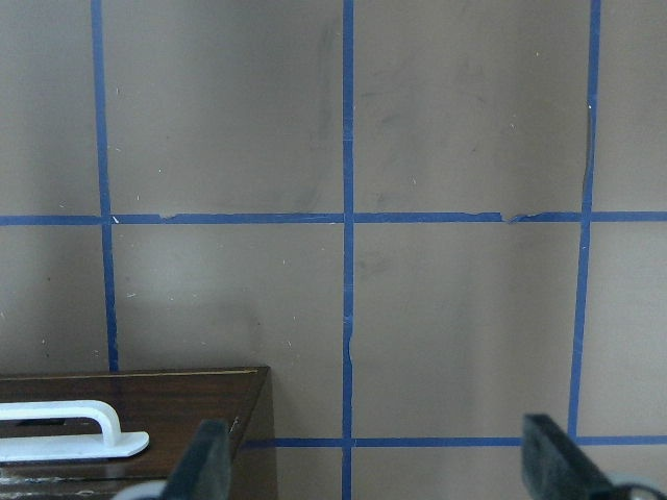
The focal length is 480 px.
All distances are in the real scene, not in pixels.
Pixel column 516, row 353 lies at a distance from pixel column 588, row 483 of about 41.8 centimetres.
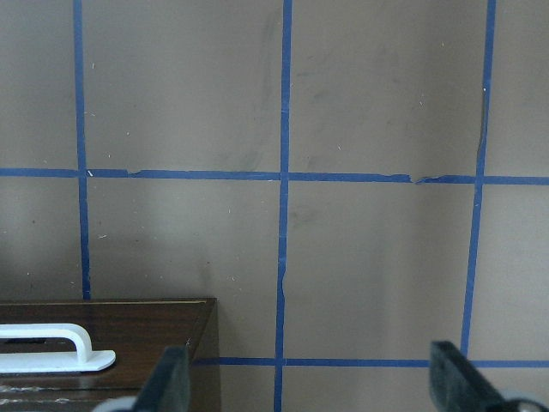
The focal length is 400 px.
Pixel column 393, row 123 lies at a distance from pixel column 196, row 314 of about 32.2 centimetres.
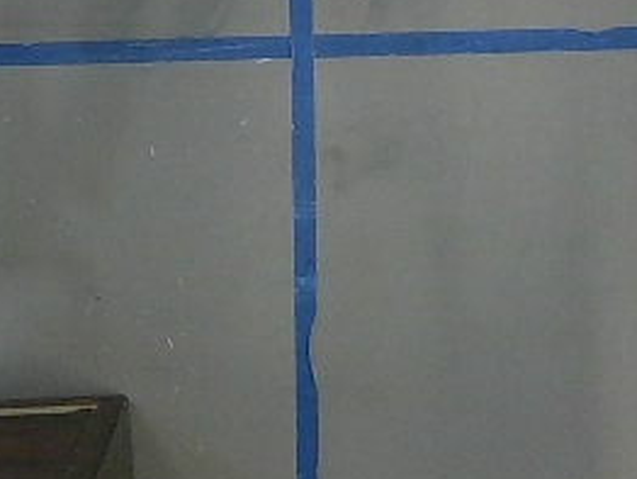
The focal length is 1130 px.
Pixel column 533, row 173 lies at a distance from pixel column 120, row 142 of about 18.0 centimetres.
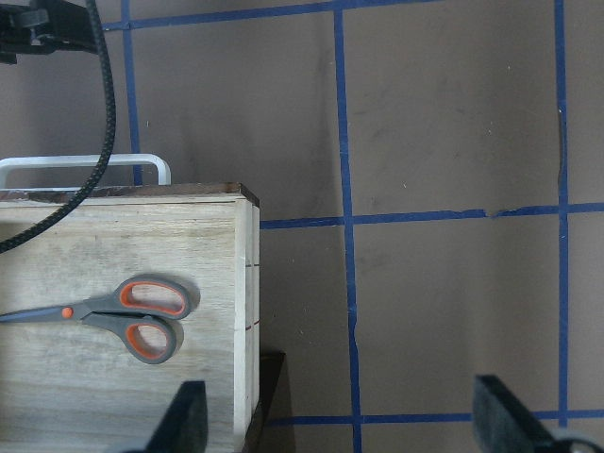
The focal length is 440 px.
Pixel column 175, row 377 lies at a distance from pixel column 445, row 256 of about 31.4 centimetres.
